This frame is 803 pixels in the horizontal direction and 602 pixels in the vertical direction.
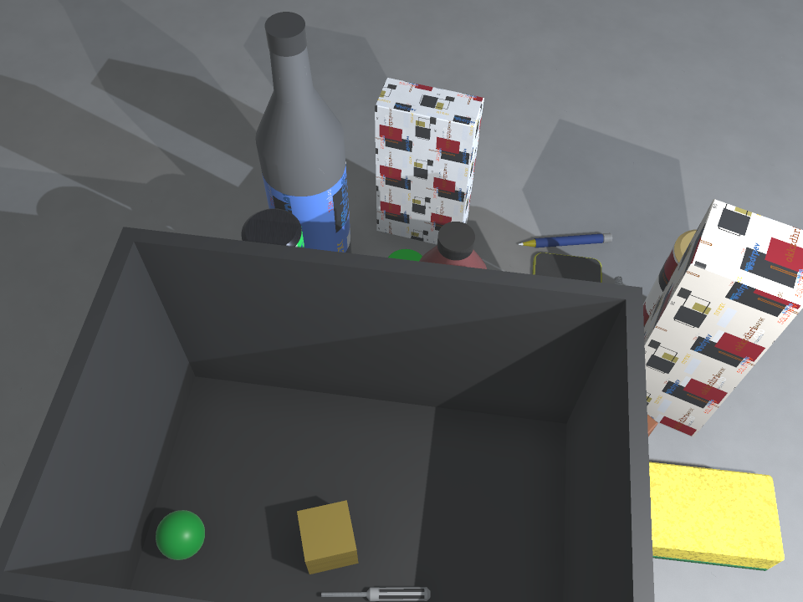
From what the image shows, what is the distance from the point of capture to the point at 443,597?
2.131 ft

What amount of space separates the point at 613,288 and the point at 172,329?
0.370 meters

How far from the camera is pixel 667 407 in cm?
71.3

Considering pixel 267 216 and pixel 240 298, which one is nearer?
pixel 240 298

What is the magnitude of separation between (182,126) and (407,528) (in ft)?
1.800

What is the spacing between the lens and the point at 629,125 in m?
0.948

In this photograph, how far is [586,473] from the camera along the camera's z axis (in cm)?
61.4

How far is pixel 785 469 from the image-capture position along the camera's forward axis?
28.22 inches

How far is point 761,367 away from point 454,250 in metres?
0.362

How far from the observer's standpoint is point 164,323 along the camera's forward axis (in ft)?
2.148

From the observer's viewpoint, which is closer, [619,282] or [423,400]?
[423,400]

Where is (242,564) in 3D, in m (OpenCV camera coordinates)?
(-0.134, 0.223, 0.661)

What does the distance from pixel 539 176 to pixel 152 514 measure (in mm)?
545

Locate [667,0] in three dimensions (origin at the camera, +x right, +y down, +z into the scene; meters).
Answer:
(0.365, -0.413, 1.077)

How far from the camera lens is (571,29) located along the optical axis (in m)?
1.041

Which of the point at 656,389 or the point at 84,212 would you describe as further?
the point at 84,212

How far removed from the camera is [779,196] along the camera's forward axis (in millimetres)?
892
